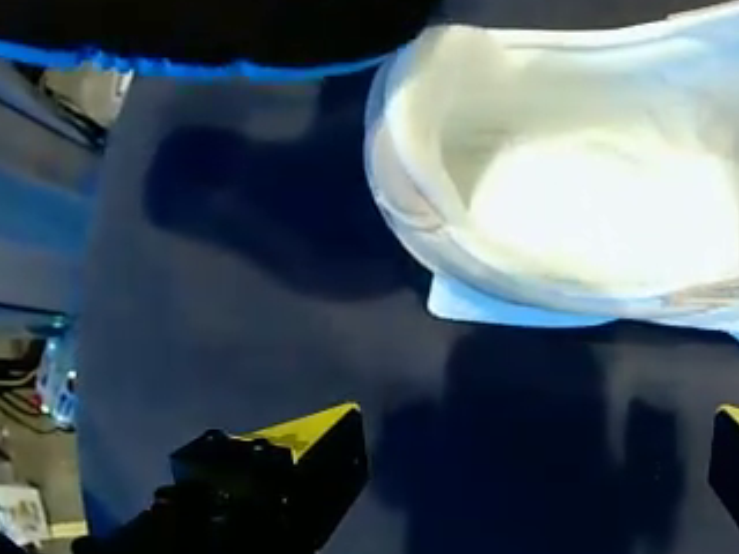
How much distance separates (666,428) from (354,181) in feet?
0.602

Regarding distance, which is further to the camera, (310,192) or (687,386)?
(310,192)

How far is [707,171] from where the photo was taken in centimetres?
15.0

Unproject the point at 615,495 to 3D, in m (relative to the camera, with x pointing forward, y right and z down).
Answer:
(0.177, 0.099, 0.099)

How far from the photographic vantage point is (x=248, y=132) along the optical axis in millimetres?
261

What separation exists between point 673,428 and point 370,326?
0.466ft

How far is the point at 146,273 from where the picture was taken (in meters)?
0.275

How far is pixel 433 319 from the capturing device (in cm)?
21.3

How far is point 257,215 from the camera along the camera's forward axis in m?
0.251

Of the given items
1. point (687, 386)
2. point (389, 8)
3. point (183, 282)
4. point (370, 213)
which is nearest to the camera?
point (389, 8)

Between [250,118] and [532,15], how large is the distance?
0.538 ft

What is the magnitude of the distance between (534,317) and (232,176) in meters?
0.177

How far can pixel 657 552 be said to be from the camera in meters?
0.166

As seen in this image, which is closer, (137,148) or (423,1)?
(423,1)

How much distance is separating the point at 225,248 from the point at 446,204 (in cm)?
17.6

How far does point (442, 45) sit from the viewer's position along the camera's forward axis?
10.4 cm

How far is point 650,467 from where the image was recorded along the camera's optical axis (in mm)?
173

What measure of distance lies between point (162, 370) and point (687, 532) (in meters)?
0.281

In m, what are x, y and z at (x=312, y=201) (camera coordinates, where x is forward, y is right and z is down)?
(0.240, -0.029, -0.036)

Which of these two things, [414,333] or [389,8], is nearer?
[389,8]

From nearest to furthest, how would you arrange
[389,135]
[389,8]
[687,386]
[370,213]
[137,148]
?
[389,8] < [389,135] < [687,386] < [370,213] < [137,148]

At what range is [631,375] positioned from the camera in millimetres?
181

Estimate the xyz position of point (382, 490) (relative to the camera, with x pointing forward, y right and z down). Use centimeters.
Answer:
(21.3, 0.0, 9.8)
